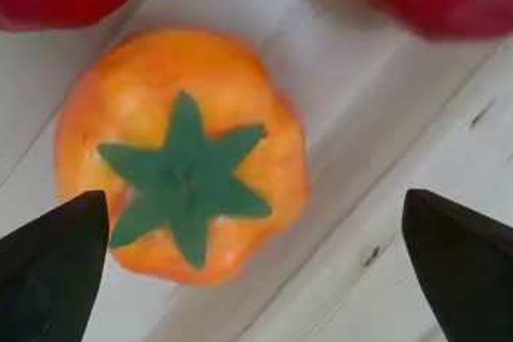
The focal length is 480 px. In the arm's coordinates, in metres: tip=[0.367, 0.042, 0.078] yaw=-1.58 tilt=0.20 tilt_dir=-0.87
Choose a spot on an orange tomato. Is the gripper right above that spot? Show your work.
Orange tomato: pixel (178, 62)
Where the gripper would land: (240, 187)
Error right in the image ≈ -0.015 m
Error up in the image ≈ 0.032 m
Image right, in the arm's axes = (cos(yaw), sin(yaw)) = (cos(-1.58), sin(-1.58)) = (-0.009, -1.000)
Image up, in the arm's axes = (-sin(yaw), cos(yaw)) = (1.000, -0.009)
Move = error right × image right + error up × image up = -0.015 × (-0.009, -1.000) + 0.032 × (1.000, -0.009) = (0.032, 0.015) m
Target = tip + move = (0.367, 0.042) + (0.032, 0.015) = (0.399, 0.057) m
Distance to move = √(0.032² + 0.015²) = 0.035 m
Lined up (within 0.02 m)? 0.035 ≥ 0.02, so no
